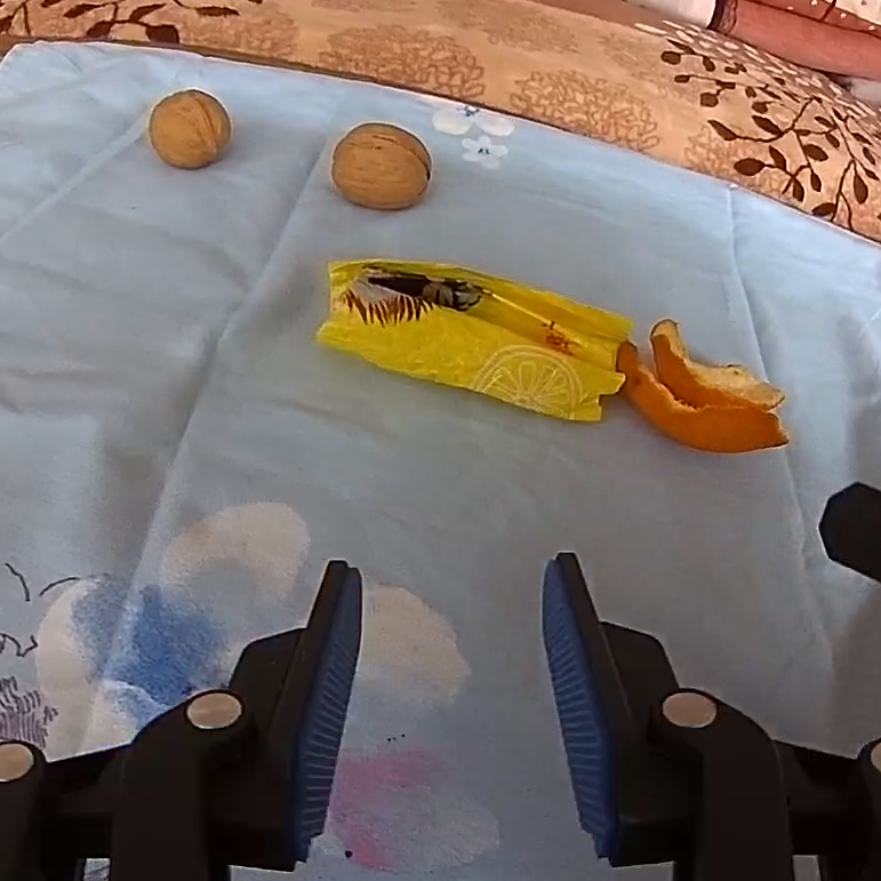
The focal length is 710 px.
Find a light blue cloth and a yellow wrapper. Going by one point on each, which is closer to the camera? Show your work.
Light blue cloth: at (38, 441), depth ~ 16.4 cm
Yellow wrapper: at (438, 322), depth ~ 20.0 cm
Depths: 16.4 < 20.0
Closer to the camera: light blue cloth
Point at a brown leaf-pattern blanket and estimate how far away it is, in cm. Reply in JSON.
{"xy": [559, 54], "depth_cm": 45.4}
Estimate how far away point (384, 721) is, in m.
0.14
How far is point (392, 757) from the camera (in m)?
0.14
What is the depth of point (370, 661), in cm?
15.0
